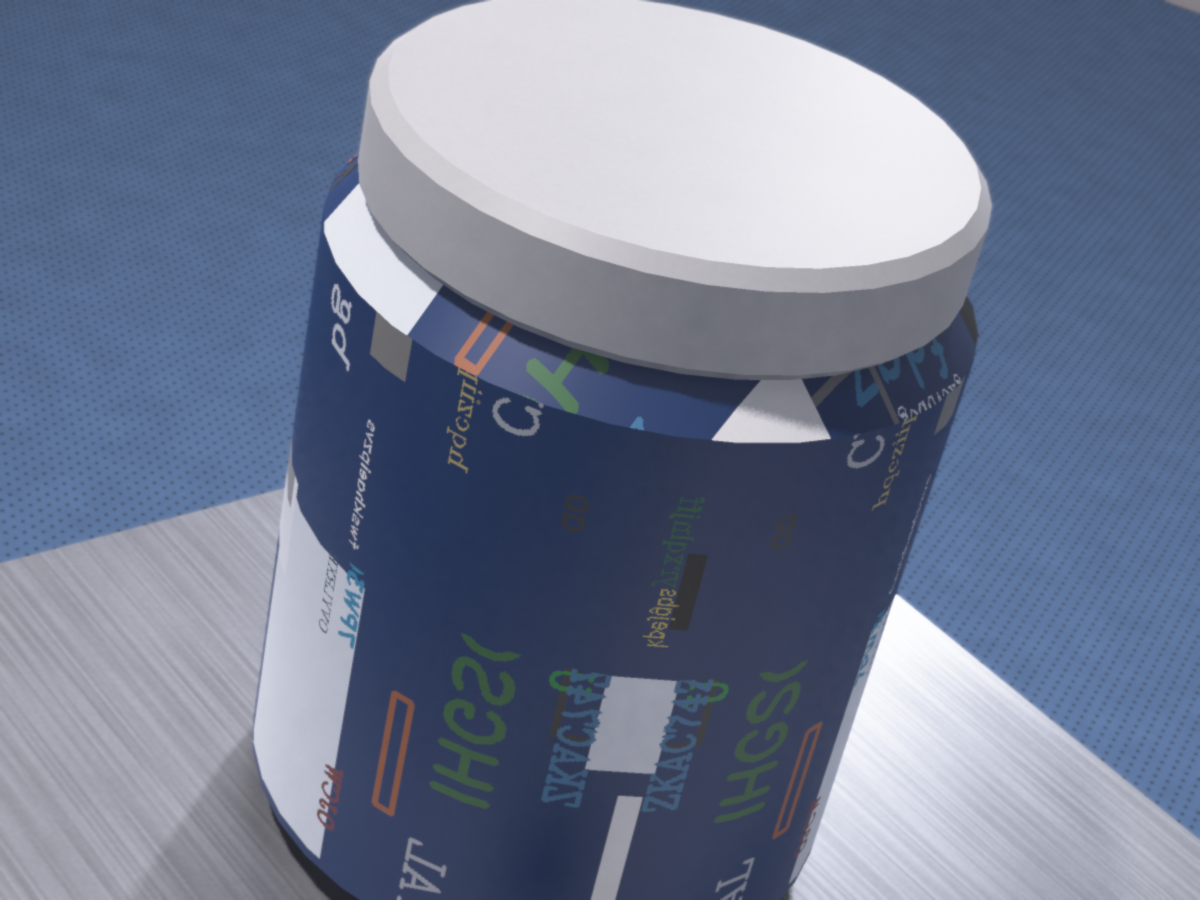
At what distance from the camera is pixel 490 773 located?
0.907 feet

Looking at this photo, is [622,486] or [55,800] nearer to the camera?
[622,486]

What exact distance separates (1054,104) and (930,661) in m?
3.938

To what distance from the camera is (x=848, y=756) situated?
35.2 centimetres

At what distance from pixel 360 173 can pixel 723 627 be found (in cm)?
7.2

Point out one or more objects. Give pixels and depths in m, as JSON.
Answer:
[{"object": "jar", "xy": [606, 453], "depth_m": 0.249}]

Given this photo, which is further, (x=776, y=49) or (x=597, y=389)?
(x=776, y=49)

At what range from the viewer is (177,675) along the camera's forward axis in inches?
13.28

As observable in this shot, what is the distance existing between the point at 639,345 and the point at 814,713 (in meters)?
0.066

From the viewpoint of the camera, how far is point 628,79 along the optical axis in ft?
0.916

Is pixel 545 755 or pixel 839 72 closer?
pixel 545 755

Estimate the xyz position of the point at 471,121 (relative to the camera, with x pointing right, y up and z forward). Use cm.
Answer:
(-1.5, 3.9, 25.9)

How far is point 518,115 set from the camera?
0.263m

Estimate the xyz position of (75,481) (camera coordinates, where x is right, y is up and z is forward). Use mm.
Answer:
(-616, -37, 2552)

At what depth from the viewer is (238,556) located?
36.5 centimetres

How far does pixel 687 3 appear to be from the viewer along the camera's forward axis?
4.241 meters

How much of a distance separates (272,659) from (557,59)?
0.092 metres

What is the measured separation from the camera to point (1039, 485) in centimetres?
296.8
